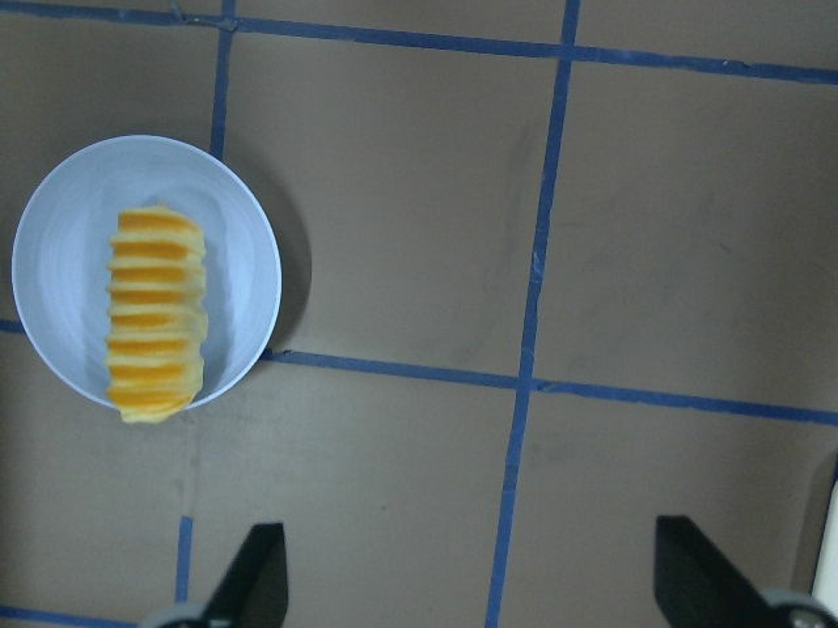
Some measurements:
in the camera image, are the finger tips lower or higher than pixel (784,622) Higher.
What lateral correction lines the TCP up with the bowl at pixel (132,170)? 22.3 cm to the left.
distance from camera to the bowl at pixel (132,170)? 44.3 cm.
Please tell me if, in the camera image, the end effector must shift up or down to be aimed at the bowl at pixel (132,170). Up.
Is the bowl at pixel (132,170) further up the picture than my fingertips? Yes.
